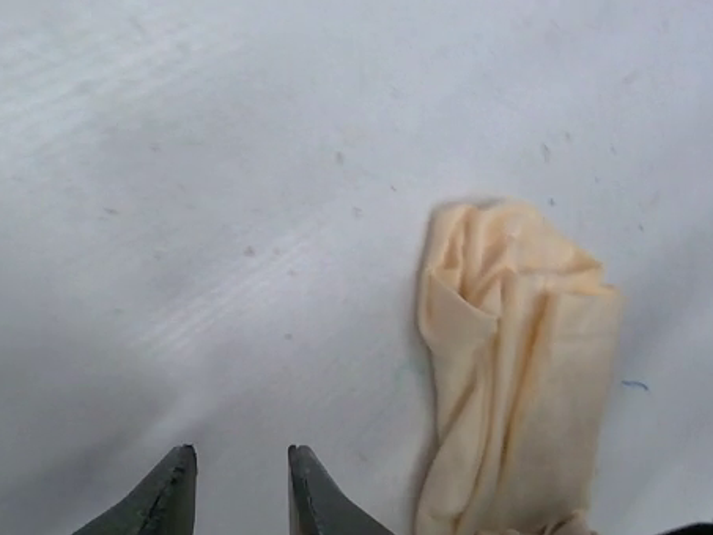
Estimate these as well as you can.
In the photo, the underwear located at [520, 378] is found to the right of the gripper.
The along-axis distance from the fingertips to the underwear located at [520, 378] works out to 3.3 in.
